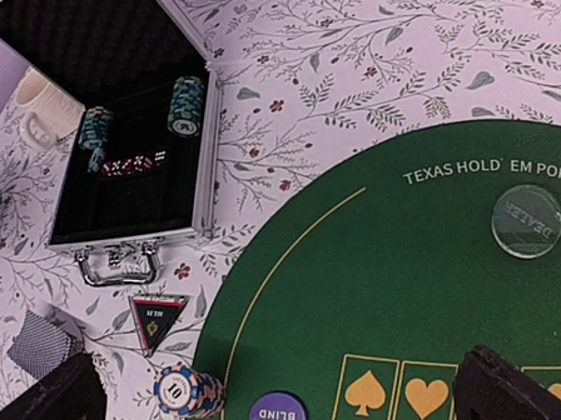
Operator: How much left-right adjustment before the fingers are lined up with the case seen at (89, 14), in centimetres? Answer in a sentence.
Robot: Lining my fingers up with the case seen at (89, 14) takes a sideways move of 19.8cm to the left.
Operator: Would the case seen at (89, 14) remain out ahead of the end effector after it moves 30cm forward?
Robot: yes
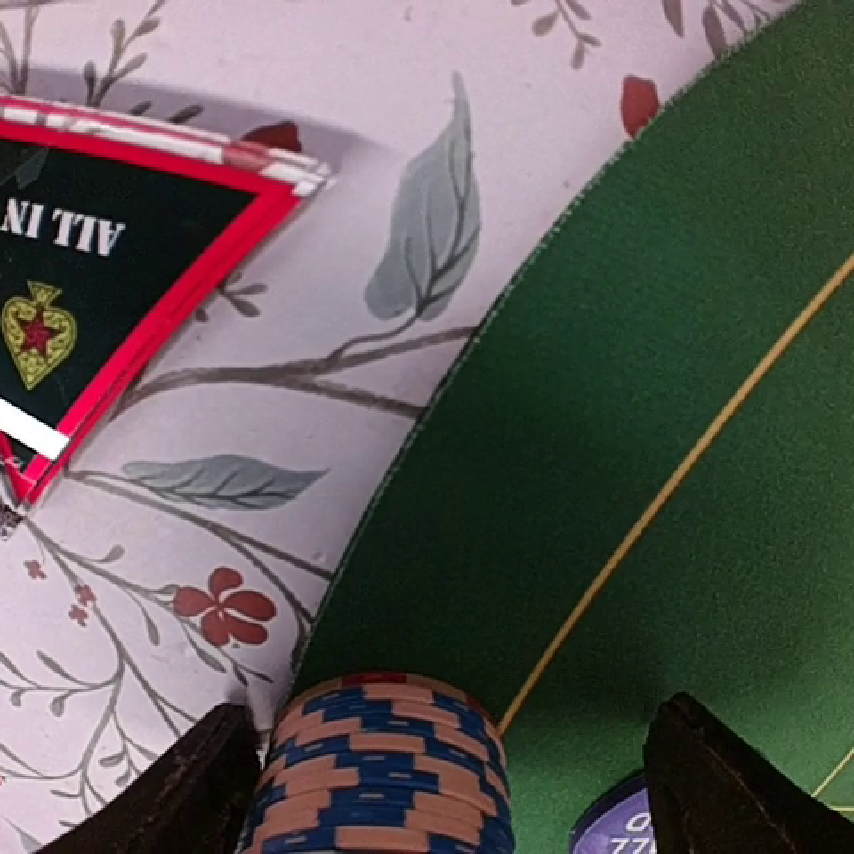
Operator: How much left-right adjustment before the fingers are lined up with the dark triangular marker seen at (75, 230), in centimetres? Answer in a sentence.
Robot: Lining my fingers up with the dark triangular marker seen at (75, 230) takes a sideways move of 4.8cm to the left.
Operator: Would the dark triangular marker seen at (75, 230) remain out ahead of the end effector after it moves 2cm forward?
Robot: no
